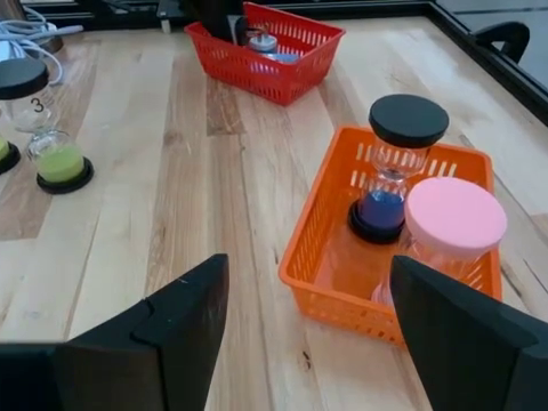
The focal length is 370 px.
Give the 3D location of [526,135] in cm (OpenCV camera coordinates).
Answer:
(26.0, -7.2, 38.0)

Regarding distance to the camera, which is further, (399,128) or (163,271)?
(163,271)

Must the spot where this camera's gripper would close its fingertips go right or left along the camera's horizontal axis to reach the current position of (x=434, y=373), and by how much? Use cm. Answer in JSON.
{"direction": "right", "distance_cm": 2.5}

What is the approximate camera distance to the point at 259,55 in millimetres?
382

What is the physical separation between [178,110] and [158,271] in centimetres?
21.0

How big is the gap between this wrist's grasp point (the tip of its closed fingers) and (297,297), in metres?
0.115

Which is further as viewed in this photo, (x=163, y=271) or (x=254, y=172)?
(x=254, y=172)

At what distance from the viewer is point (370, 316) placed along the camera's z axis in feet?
0.673

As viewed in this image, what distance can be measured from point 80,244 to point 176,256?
0.248ft

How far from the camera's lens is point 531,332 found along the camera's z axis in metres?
0.063

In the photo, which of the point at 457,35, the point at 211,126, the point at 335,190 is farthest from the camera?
the point at 457,35

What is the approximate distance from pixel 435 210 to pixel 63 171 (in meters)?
0.288

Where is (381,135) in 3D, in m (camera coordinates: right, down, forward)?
(0.063, -0.041, 0.217)

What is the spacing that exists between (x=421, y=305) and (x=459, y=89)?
434 millimetres

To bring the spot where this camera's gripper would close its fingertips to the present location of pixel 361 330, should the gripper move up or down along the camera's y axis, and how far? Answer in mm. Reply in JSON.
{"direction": "down", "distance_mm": 57}

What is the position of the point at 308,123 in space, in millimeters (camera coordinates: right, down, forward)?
(37, -86, 392)

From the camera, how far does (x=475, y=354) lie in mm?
68

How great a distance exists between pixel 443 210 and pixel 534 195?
0.692 feet

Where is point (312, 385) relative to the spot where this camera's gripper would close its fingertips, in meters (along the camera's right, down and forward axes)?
(0.011, 0.084, 0.104)

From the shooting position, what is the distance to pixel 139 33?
0.549 m

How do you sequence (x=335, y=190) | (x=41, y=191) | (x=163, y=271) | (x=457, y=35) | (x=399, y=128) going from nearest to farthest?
(x=399, y=128) < (x=163, y=271) < (x=335, y=190) < (x=41, y=191) < (x=457, y=35)

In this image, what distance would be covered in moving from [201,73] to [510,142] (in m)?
0.358

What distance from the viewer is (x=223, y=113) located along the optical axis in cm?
40.5

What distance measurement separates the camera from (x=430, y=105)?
0.228 metres

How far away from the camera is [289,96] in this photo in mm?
404

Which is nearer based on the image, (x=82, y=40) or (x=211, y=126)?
(x=211, y=126)

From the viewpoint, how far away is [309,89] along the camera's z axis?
17.33 inches
